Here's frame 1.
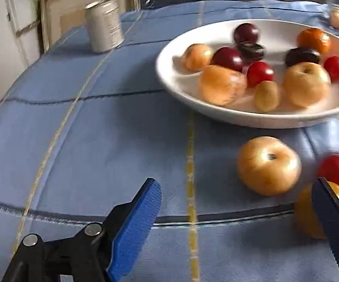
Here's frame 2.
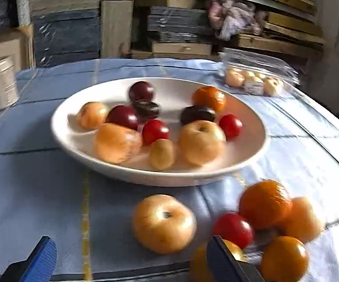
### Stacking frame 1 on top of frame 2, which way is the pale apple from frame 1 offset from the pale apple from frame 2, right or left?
right

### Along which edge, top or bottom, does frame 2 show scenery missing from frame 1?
top

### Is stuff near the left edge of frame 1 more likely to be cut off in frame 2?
yes

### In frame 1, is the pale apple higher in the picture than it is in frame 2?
yes

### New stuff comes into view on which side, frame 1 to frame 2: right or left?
right

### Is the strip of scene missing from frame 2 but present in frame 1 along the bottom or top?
bottom

